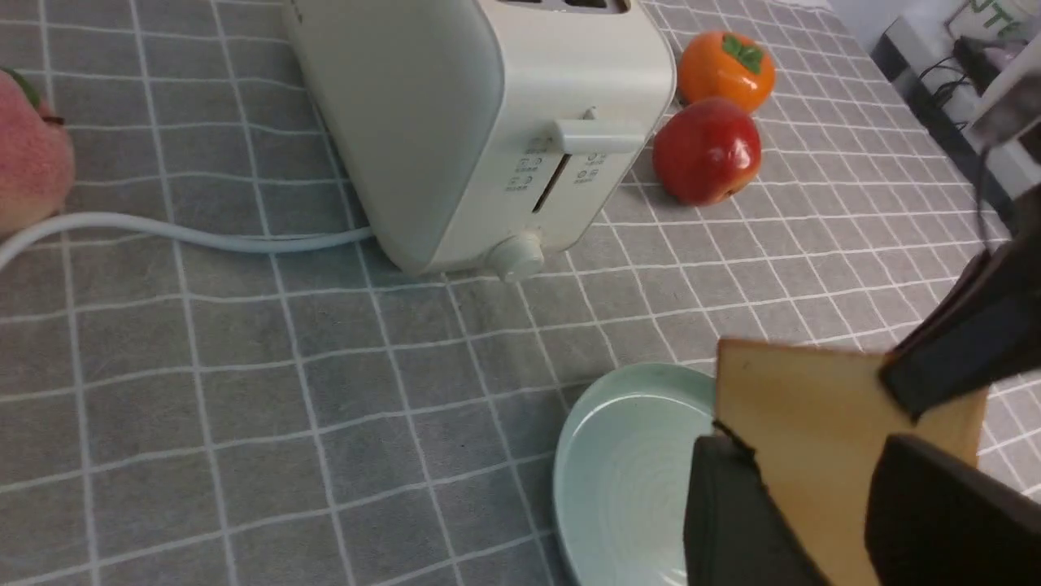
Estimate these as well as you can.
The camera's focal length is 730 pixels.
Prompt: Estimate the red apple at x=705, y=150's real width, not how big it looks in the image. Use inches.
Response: Looks like 3.1 in.

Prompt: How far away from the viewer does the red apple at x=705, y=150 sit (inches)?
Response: Roughly 21.0 in.

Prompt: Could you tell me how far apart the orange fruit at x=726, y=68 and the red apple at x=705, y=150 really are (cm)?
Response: My estimate is 12.5 cm.

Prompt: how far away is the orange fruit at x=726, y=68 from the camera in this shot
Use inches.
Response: The camera is 24.2 in from the orange fruit at x=726, y=68.

